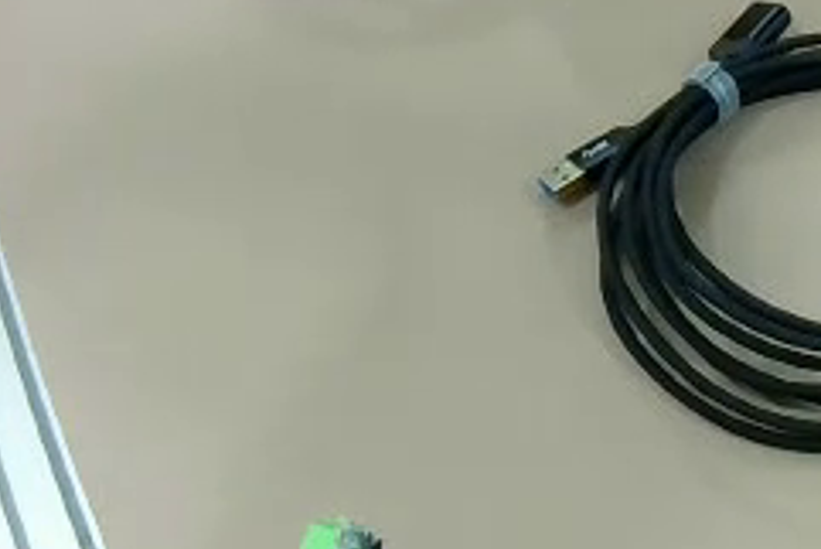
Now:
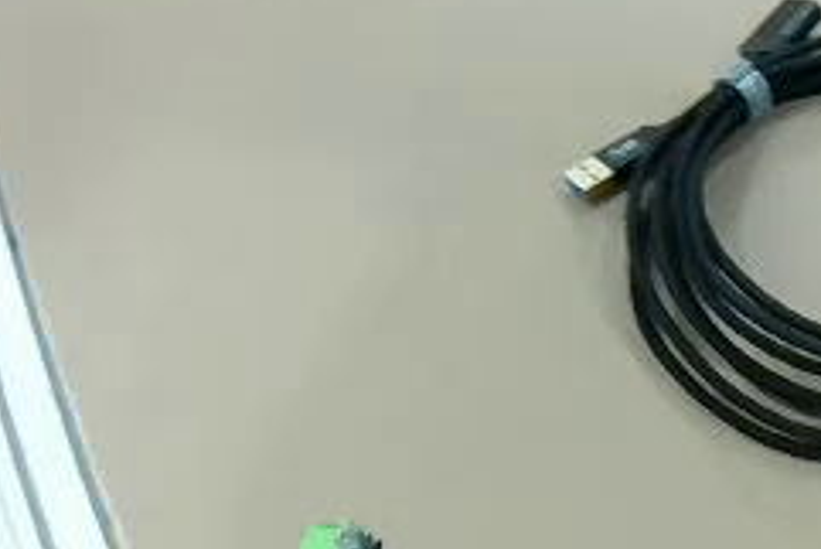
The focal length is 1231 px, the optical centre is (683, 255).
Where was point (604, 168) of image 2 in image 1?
[575, 169]
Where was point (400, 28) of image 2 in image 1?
[374, 38]
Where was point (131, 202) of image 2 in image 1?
[110, 210]
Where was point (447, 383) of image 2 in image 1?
[423, 380]
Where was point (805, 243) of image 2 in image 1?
[775, 239]
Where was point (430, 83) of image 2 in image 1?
[404, 90]
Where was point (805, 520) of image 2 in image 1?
[779, 507]
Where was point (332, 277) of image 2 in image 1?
[308, 279]
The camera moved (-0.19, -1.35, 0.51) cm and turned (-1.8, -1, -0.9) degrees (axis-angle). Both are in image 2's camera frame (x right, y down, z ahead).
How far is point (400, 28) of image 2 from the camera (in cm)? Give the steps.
Match in image 1: (374, 38)
Lens distortion: too large to triangulate
Estimated depth: about 44.0 cm
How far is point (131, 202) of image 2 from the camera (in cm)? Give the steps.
Match in image 1: (110, 210)
Lens distortion: too large to triangulate
Estimated depth: about 40.3 cm
